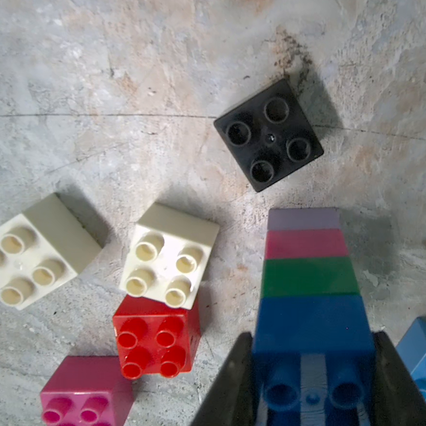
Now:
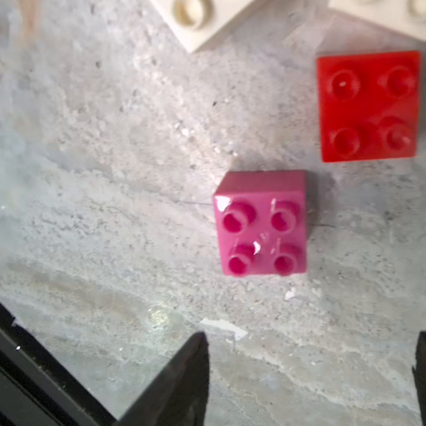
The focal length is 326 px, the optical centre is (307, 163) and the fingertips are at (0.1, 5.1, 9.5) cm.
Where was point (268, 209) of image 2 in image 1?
[80, 406]
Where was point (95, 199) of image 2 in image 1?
out of view
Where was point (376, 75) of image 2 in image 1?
[152, 329]
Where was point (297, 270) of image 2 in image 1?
out of view
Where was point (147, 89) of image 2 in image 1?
[1, 302]
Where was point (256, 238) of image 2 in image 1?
[73, 423]
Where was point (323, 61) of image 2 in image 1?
[117, 319]
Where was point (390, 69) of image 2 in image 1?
[161, 327]
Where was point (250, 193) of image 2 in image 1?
[69, 391]
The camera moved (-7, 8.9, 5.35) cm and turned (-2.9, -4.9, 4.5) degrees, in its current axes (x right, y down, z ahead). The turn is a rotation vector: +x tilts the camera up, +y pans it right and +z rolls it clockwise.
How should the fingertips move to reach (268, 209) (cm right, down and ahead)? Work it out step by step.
Match in image 1: (80, 406)
Lens distortion: small, but non-square pixels can throw off triangulation
Depth ≈ 11.2 cm
Right of the camera = (x - centre x) * depth / focal length = (268 - 307) * 11.2 / 326 = -1.3 cm
Down from the camera = (y - centre y) * depth / focal length = (209 - 163) * 11.2 / 326 = 1.6 cm
Offset = (right, down, depth) - fingertips = (-1.3, 1.6, 11.2) - (0.1, 5.1, 9.5) = (-1.4, -3.5, 1.7) cm
If I closed now, would that point be between the fingertips? no
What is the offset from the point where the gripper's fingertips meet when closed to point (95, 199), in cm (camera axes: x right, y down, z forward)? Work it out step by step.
Match in image 1: out of view, so can't triangulate
Depth ≈ 13.0 cm
Right of the camera = (x - centre x) * depth / focal length = (95 - 307) * 13.0 / 326 = -8.5 cm
Down from the camera = (y - centre y) * depth / focal length = (199 - 163) * 13.0 / 326 = 1.4 cm
Offset = (right, down, depth) - fingertips = (-8.5, 1.4, 13.0) - (0.1, 5.1, 9.5) = (-8.6, -3.7, 3.5) cm
If I closed now, would that point be between the fingertips? no
